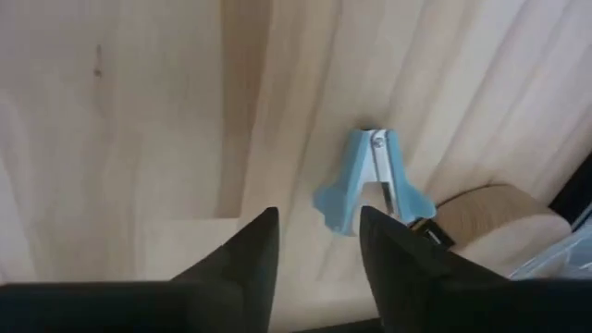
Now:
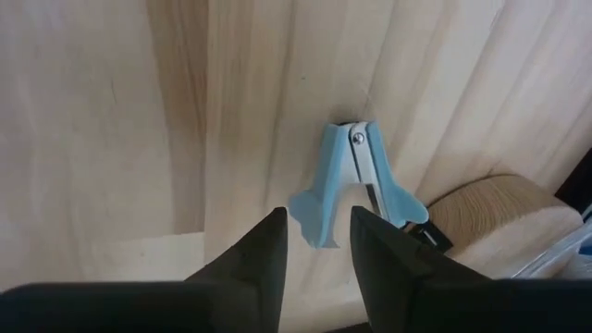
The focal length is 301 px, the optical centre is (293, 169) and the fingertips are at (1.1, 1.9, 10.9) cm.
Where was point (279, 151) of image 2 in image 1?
[310, 149]
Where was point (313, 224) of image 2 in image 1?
[336, 215]
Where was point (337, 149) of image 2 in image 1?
[361, 150]
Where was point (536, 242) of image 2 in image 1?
[528, 247]
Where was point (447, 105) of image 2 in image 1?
[454, 119]
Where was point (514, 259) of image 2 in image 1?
[509, 260]
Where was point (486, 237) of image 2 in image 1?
[484, 238]
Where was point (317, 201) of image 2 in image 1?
[342, 193]
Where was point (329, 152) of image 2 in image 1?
[355, 152]
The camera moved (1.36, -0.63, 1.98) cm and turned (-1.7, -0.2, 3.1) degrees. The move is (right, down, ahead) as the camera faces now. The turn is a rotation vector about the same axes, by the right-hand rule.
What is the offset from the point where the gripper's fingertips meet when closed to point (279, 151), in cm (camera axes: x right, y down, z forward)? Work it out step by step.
Same point in image 1: (310, 149)
Lens distortion: small
Corrected for the turn = (310, 149) rotated by (1.7, 0.2, -3.1) degrees = (310, 139)
Disparity in x = 310 - 279 = 31 px
Pixels from centre = 310 - 293 = 17 px
Depth = (focal length * move right - pixels from centre * move ahead) / disparity = (301 * 1.36 - 17 * 1.98) / 31 = (409.36 - 33.66) / 31 = 375.7 / 31 = 12.1 cm
Right of the camera = (x - centre x) * depth / focal length = (279 - 293) * 12.1 / 301 = -0.6 cm
Down from the camera = (y - centre y) * depth / focal length = (151 - 169) * 12.1 / 301 = -0.7 cm
Offset = (right, down, depth) - fingertips = (-0.6, -0.7, 12.1) - (1.1, 1.9, 10.9) = (-1.7, -2.6, 1.2) cm
If I closed now, would that point be between the fingertips? no
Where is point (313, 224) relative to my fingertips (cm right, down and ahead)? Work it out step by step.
Same point in image 1: (336, 215)
Lens distortion: small
Corrected for the turn = (336, 215) rotated by (1.7, 0.2, -3.1) degrees = (339, 204)
Disparity in x = 339 - 313 = 26 px
Pixels from centre = 339 - 293 = 46 px
Depth = (focal length * move right - pixels from centre * move ahead) / disparity = (301 * 1.36 - 46 * 1.98) / 26 = (409.36 - 91.08) / 26 = 318.28 / 26 = 12.2 cm
Right of the camera = (x - centre x) * depth / focal length = (313 - 293) * 12.2 / 301 = 0.8 cm
Down from the camera = (y - centre y) * depth / focal length = (224 - 169) * 12.2 / 301 = 2.2 cm
Offset = (right, down, depth) - fingertips = (0.8, 2.2, 12.2) - (1.1, 1.9, 10.9) = (-0.3, 0.3, 1.3) cm
If I closed now, would that point be between the fingertips? maybe
